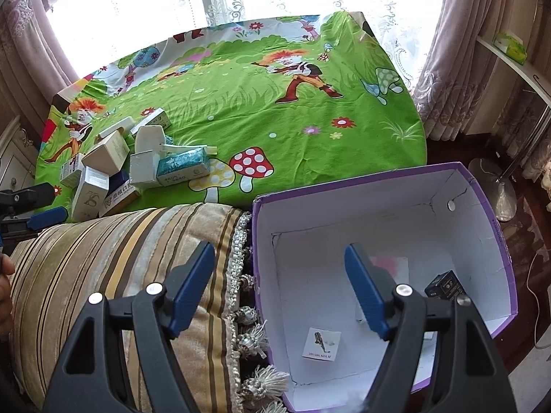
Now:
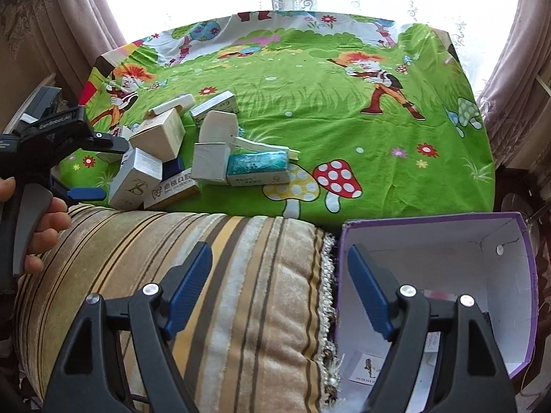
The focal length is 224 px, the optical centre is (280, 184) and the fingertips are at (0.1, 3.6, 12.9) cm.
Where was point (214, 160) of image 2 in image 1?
[145, 166]
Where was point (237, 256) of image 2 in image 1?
[153, 231]
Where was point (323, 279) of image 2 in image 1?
[234, 248]
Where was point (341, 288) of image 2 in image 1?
[259, 258]
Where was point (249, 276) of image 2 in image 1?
[160, 244]
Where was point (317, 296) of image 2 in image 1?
[225, 262]
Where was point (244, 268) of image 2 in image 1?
[157, 238]
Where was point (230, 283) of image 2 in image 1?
[144, 250]
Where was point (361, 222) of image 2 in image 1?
[270, 195]
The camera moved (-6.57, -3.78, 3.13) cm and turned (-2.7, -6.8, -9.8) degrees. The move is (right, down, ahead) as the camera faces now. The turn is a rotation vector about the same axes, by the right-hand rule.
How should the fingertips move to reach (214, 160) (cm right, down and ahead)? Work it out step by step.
In image 1: (145, 166)
Lens distortion: too large to triangulate
Depth by eye ≈ 24.3 cm
Right of the camera ≈ -7.4 cm
Down from the camera ≈ -2.7 cm
From the fingertips = (right, down, depth) - fingertips = (-7.4, -2.7, 24.3) - (0.1, 3.6, 12.9) = (-7.5, -6.3, 11.4) cm
Would closing now pinch that exact spot? no
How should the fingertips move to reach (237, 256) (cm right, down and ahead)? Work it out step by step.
In image 1: (153, 231)
Lens distortion: noticeable, but triangulation still works here
Corrected for the turn = (153, 231) rotated by (2.7, 6.8, 9.8) degrees = (182, 199)
Shift in y = 199 - 256 = -57 px
Pixels from centre = 199 - 184 = 15 px
Depth = (focal length × move down - pixels from centre × move ahead) / shift = (224 × (-3.78) - 15 × 3.13) / (-57) = (-846.72 - 46.95) / (-57) = -893.67 / (-57) = 15.7 cm
Right of the camera ≈ -3.2 cm
Down from the camera ≈ 5.3 cm
From the fingertips = (right, down, depth) - fingertips = (-3.2, 5.3, 15.7) - (0.1, 3.6, 12.9) = (-3.3, 1.7, 2.8) cm
Would closing now pinch that exact spot? no
